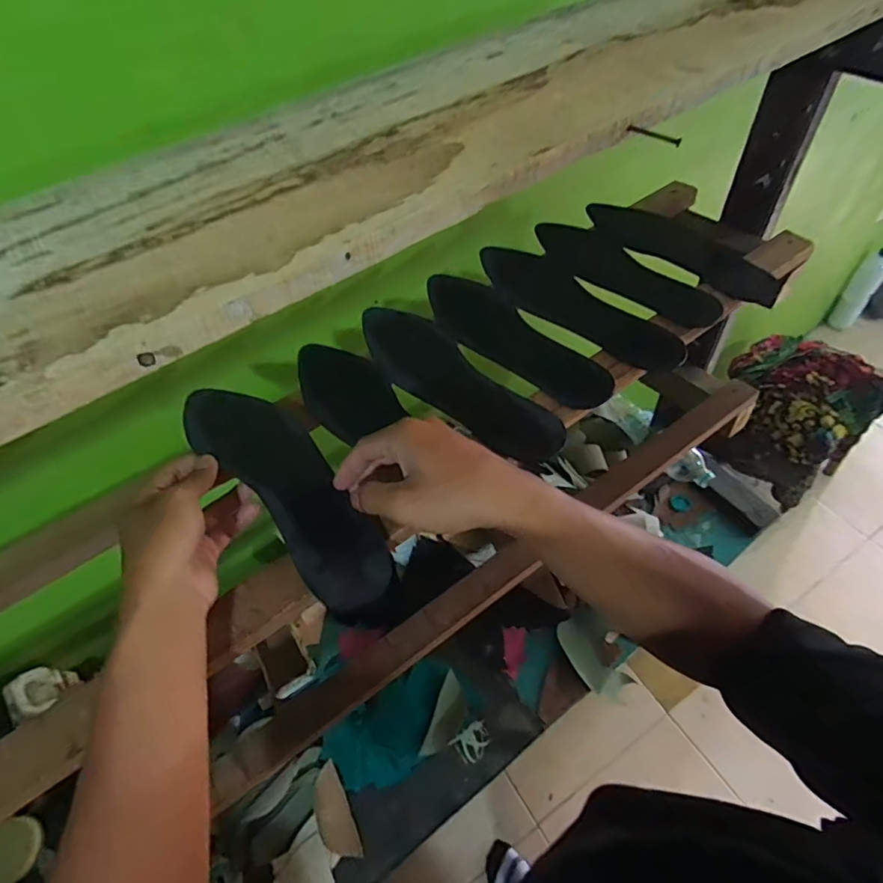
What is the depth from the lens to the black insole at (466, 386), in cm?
48.5
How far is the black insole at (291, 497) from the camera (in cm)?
39.9
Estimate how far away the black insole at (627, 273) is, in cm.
57.4
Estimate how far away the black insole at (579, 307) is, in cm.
53.8
